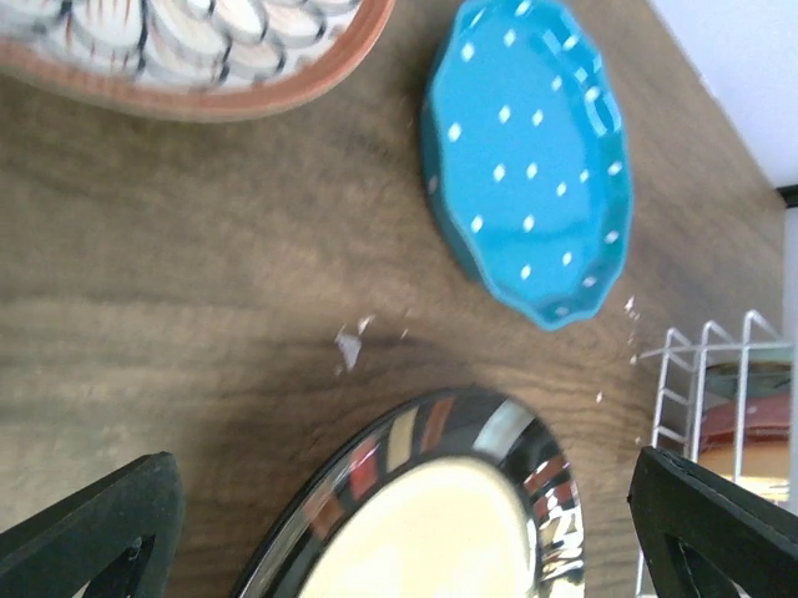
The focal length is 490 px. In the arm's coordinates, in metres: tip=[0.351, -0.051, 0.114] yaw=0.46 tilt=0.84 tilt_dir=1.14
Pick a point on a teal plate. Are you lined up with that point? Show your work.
Teal plate: pixel (530, 150)
Where the gripper would land if lowered straight down: (212, 414)
Gap right in the picture ≈ 0.186 m
Gap up in the picture ≈ 0.140 m
Picture right, in the arm's axes = (cos(yaw), sin(yaw)) = (cos(0.46), sin(0.46)) = (0.896, 0.444)
Picture up, in the arm's axes = (-sin(yaw), cos(yaw)) = (-0.444, 0.896)
Move = gap right × picture right + gap up × picture up = 0.186 × (0.896, 0.444) + 0.140 × (-0.444, 0.896) = (0.104, 0.208) m
New position = tip + move = (0.351, -0.051) + (0.104, 0.208) = (0.455, 0.157) m
Length of the move = √(0.104² + 0.208²) = 0.233 m
Lined up (within 0.02 m)? 0.233 ≥ 0.02, so no
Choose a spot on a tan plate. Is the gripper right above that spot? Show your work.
Tan plate: pixel (424, 530)
Where the gripper would land if lowered straight down: (212, 414)
Gap right in the picture ≈ 0.085 m
Gap up in the picture ≈ -0.058 m
Picture right, in the arm's axes = (cos(yaw), sin(yaw)) = (cos(0.46), sin(0.46)) = (0.896, 0.444)
Picture up, in the arm's axes = (-sin(yaw), cos(yaw)) = (-0.444, 0.896)
Move = gap right × picture right + gap up × picture up = 0.085 × (0.896, 0.444) + (-0.058) × (-0.444, 0.896) = (0.102, -0.014) m
New position = tip + move = (0.351, -0.051) + (0.102, -0.014) = (0.453, -0.065) m
Length of the move = √(0.102² + (-0.014)²) = 0.103 m
Lined up (within 0.02 m)? 0.103 ≥ 0.02, so no
